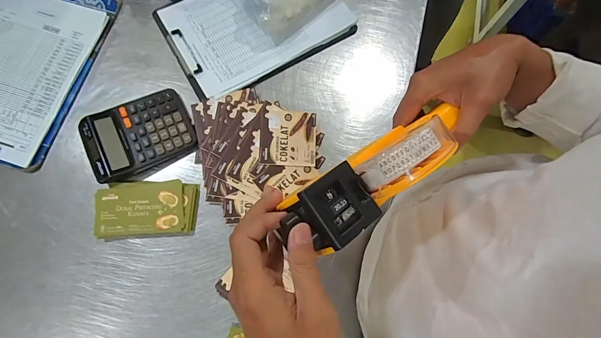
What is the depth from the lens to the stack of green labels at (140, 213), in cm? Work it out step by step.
Opposite edges: (94, 212), (198, 205)
Physical size across the view ≈ 16.3 cm
Size in pixels = √((198 − 94)² + (212 − 205)²) = 104 px
Focal length ≈ 330 px
Distance from the camera = focal length × physical size ÷ size in pixels = 330 × 16.3 ÷ 104 = 51.7 cm
